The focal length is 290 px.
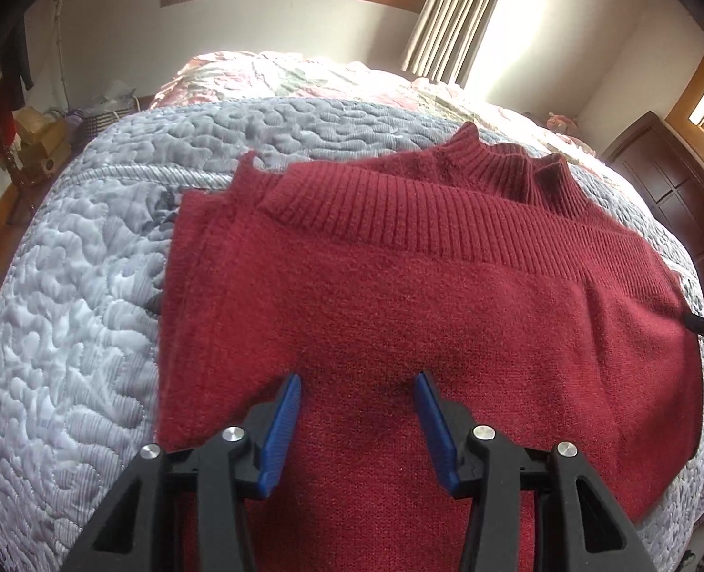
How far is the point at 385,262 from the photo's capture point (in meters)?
0.156

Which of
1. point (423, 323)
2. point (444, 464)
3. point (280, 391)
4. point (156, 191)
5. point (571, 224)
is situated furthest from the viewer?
point (571, 224)

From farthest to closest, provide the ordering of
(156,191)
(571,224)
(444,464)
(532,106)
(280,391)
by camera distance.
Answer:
(532,106), (571,224), (156,191), (280,391), (444,464)

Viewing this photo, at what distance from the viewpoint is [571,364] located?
5.39 inches

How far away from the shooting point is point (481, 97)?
4.328ft

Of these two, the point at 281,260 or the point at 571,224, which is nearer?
the point at 281,260

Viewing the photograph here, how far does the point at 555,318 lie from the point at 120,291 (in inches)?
10.40

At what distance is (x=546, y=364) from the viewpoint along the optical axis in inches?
5.30

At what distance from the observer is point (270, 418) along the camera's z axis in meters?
0.083

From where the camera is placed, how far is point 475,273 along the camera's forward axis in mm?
160

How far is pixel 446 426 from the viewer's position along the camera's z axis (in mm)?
80

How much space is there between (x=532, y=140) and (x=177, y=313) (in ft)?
3.971

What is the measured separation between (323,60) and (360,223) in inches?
42.53

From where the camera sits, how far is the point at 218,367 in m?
0.106

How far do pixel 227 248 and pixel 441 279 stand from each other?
115 mm

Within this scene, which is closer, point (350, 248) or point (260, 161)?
point (350, 248)

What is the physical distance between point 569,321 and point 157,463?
220 mm

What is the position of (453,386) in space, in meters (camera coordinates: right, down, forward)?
(0.046, 0.045, 0.122)

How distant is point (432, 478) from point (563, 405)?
0.289 ft

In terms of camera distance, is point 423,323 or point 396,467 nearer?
point 396,467

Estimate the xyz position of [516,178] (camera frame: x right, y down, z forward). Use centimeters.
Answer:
(13.5, -9.1, 20.3)

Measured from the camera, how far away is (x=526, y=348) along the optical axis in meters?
0.140

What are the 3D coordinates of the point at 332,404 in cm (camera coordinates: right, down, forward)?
(-0.8, 4.8, 11.2)
